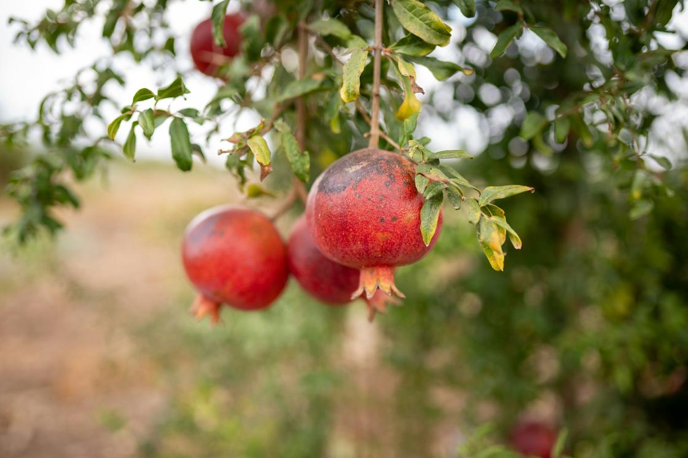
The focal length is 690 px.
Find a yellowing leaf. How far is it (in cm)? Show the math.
Position in the image: (491, 242)
Endpoints: (482, 217), (500, 270)
Size in pixels = √((500 − 482)² + (270 − 217)²) = 56 px
True size ≈ 3.3 cm
Distance from the camera = focal length × true size ÷ size in pixels = 690 × 3.3 ÷ 56 = 40.7 cm
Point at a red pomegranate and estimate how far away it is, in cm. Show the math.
Position in the image: (370, 216)
Endpoints: (354, 151), (386, 293)
Size in pixels = √((386 − 354)² + (293 − 151)²) = 146 px
True size ≈ 9.3 cm
Distance from the camera = focal length × true size ÷ size in pixels = 690 × 9.3 ÷ 146 = 44.0 cm
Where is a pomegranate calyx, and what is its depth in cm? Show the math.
Position in the image: (377, 282)
Endpoints: (359, 284), (394, 280)
Size in pixels = √((394 − 359)² + (284 − 280)²) = 35 px
True size ≈ 2.4 cm
Distance from the camera = focal length × true size ÷ size in pixels = 690 × 2.4 ÷ 35 = 47.3 cm
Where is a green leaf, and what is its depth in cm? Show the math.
Position in the image: (440, 67)
Endpoints: (408, 59), (471, 74)
Size in pixels = √((471 − 408)² + (74 − 59)²) = 65 px
True size ≈ 4.7 cm
Distance from the camera = focal length × true size ÷ size in pixels = 690 × 4.7 ÷ 65 = 49.9 cm
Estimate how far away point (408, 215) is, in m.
0.439
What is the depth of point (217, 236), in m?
0.558
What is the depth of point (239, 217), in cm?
57.4
